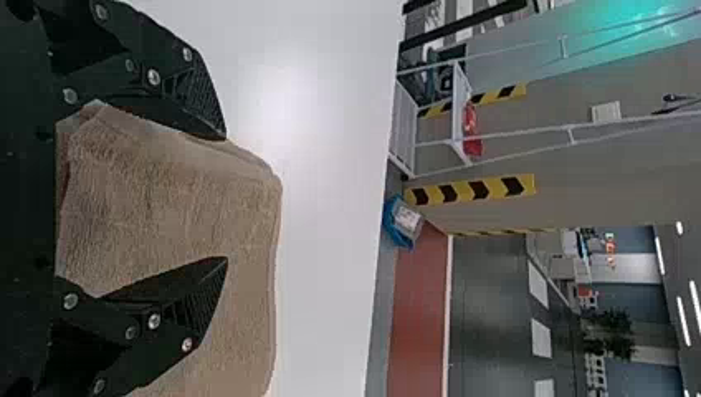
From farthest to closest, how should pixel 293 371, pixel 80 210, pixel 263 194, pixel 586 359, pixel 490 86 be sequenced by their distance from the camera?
pixel 586 359, pixel 490 86, pixel 293 371, pixel 263 194, pixel 80 210

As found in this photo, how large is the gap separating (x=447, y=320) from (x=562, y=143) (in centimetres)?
161.4

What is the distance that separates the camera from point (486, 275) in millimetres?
3929

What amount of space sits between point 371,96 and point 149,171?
14.82 inches

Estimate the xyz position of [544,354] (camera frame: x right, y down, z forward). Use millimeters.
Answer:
(3296, 2755, 6212)

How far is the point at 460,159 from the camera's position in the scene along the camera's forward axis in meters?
2.246

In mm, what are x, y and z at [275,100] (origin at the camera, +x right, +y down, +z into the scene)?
(-87, -105, 388)

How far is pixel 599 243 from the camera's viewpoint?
10500 mm

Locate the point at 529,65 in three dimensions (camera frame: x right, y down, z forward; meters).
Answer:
(1.085, -0.821, 2.224)

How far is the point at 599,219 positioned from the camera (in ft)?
7.390

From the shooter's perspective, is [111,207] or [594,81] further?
[594,81]

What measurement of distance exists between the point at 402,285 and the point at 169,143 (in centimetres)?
218.4

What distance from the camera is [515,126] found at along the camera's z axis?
2.147m

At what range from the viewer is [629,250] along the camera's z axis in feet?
33.857

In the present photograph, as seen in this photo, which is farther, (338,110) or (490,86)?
(490,86)

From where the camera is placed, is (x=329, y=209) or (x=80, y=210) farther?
(x=329, y=209)

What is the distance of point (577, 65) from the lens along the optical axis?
2073 millimetres

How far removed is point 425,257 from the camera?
2654 millimetres

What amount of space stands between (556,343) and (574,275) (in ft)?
4.869

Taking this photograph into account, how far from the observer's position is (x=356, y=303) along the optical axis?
1.542 feet

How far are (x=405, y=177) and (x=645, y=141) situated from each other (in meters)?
1.287

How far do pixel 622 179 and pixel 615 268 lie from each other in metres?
11.062

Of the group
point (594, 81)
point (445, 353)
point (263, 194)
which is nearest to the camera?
point (263, 194)
